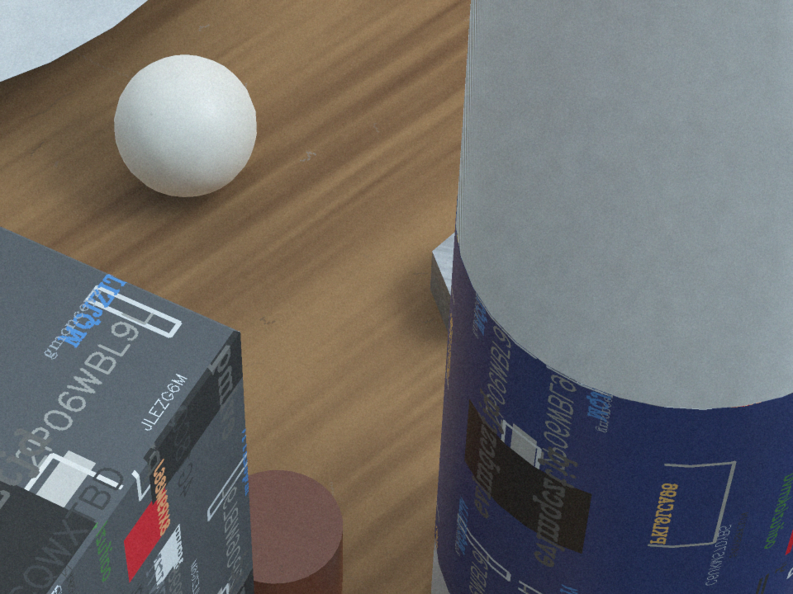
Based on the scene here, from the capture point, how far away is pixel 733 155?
0.370 meters

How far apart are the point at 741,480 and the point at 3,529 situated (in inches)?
6.23

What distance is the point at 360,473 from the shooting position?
0.600 m

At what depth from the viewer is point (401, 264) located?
643 mm

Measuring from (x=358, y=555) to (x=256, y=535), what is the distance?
62 millimetres

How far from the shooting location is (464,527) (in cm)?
50.3

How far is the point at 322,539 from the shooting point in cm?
52.8

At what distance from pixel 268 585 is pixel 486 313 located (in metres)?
0.113

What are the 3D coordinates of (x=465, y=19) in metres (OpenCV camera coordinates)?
(0.021, -0.085, 0.701)

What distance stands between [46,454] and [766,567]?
18.2 cm

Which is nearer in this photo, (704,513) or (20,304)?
(20,304)

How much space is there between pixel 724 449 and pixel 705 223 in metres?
0.069

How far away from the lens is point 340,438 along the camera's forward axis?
607mm

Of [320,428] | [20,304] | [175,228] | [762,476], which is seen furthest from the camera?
[175,228]

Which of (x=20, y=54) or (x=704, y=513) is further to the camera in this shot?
(x=20, y=54)

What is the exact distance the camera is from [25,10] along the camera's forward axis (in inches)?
26.96

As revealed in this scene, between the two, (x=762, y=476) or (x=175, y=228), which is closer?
(x=762, y=476)

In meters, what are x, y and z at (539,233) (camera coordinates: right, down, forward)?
(0.025, -0.011, 0.406)

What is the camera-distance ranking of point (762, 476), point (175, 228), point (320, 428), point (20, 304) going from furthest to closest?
1. point (175, 228)
2. point (320, 428)
3. point (762, 476)
4. point (20, 304)

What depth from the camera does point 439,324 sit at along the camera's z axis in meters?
0.630

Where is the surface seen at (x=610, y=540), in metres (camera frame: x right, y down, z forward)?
(0.043, 0.049, 0.465)

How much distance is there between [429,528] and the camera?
0.590 m

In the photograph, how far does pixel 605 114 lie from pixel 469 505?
0.144 meters
